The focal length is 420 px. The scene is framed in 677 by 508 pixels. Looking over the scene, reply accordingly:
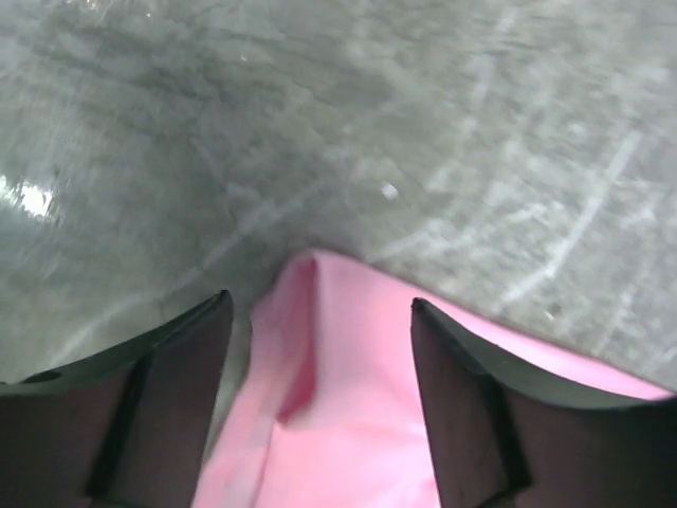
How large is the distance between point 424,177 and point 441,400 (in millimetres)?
117

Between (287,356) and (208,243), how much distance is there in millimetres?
73

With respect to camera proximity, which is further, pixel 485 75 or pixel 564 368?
pixel 564 368

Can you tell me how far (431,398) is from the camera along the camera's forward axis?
0.393 ft

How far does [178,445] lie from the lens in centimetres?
10.2

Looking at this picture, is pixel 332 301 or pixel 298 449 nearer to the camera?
pixel 332 301

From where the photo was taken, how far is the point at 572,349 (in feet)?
1.070

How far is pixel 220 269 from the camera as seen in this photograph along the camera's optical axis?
0.565 feet

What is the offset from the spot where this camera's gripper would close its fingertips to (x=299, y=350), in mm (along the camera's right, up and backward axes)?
(-13, -30, -59)

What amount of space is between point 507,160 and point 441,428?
0.505 feet

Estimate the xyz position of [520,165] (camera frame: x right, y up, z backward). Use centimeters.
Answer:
(9.7, 4.8, -21.8)

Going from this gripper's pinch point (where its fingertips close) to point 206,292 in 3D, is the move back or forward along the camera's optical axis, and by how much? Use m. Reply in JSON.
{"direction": "forward", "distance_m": 0.025}

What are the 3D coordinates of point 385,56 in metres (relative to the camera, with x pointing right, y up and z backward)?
(0.019, 0.079, -0.163)

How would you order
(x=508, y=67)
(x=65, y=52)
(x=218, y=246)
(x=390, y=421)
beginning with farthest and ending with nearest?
(x=390, y=421)
(x=508, y=67)
(x=218, y=246)
(x=65, y=52)

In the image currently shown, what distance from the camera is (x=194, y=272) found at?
0.551ft

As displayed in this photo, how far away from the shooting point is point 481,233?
0.746ft

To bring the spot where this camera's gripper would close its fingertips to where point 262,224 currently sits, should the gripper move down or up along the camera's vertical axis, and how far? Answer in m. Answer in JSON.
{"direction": "up", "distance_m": 0.031}

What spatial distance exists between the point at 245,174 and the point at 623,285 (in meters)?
0.306

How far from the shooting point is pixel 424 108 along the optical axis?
0.180 meters

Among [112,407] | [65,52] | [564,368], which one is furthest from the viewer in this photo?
[564,368]

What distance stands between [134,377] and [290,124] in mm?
110

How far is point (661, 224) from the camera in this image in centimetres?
30.2

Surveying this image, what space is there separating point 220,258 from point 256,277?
19 millimetres

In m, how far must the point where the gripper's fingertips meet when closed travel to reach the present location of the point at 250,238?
0.045

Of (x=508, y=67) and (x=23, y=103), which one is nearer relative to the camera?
(x=23, y=103)

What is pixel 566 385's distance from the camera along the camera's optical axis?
74mm

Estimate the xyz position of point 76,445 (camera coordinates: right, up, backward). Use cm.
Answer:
(-4.0, -2.9, -6.3)
